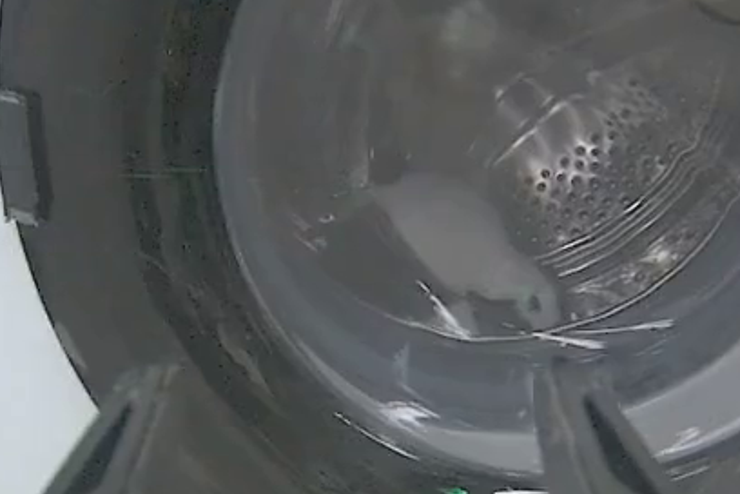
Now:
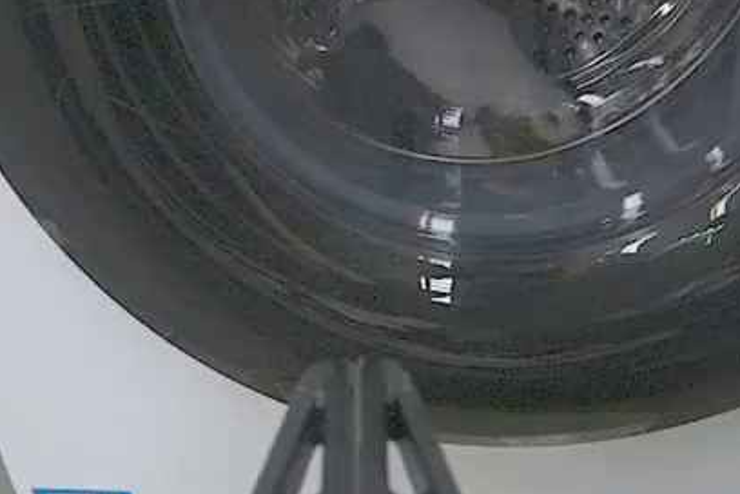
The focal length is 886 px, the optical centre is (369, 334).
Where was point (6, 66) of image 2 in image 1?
[65, 217]
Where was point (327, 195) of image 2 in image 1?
[338, 356]
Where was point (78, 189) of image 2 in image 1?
[114, 331]
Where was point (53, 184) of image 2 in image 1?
[91, 324]
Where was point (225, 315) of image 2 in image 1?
[233, 459]
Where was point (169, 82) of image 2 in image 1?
[210, 244]
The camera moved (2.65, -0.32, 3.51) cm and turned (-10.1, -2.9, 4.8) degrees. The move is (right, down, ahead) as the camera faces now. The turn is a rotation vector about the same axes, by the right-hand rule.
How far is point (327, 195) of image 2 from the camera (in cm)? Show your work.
In image 1: (338, 356)
Lens distortion: small
Corrected for the turn = (338, 356) rotated by (10.1, 2.9, -4.8) degrees = (378, 200)
Disparity in x = 378 - 327 = 51 px
Pixels from centre = 378 - 369 = 9 px
Depth = (focal length × move right - pixels from centre × move ahead) / disparity = (886 × 2.65 - 9 × 3.51) / 51 = (2347.9 - 31.59) / 51 = 2316.31 / 51 = 45.4 cm
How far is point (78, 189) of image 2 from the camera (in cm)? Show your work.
In image 1: (114, 331)
Lens distortion: small
Corrected for the turn = (114, 331) rotated by (10.1, 2.9, -4.8) degrees = (153, 194)
Disparity in x = 153 - 78 = 75 px
Pixels from centre = 153 - 369 = -216 px
Depth = (focal length × move right - pixels from centre × move ahead) / disparity = (886 × 2.65 - (-216) × 3.51) / 75 = (2347.9 - (-758.16)) / 75 = 3106.06 / 75 = 41.4 cm
